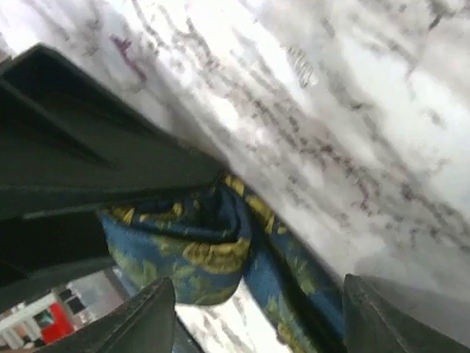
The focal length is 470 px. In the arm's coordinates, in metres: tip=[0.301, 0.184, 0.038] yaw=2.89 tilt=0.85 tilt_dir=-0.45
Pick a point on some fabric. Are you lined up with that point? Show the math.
Fabric: at (209, 239)
Where the gripper would land if it went straight down: (315, 247)
Error right in the image ≈ -0.028 m
Error up in the image ≈ 0.001 m
Image right, in the arm's axes = (cos(yaw), sin(yaw)) = (cos(2.89), sin(2.89)) = (-0.969, 0.249)
Image up, in the arm's axes = (-sin(yaw), cos(yaw)) = (-0.249, -0.969)
Move = error right × image right + error up × image up = -0.028 × (-0.969, 0.249) + 0.001 × (-0.249, -0.969) = (0.027, -0.008) m
Goal = tip + move = (0.301, 0.184) + (0.027, -0.008) = (0.328, 0.176) m
Distance to move = √(0.027² + (-0.008)²) = 0.028 m
Lined up (within 0.02 m)? 0.028 ≥ 0.02, so no
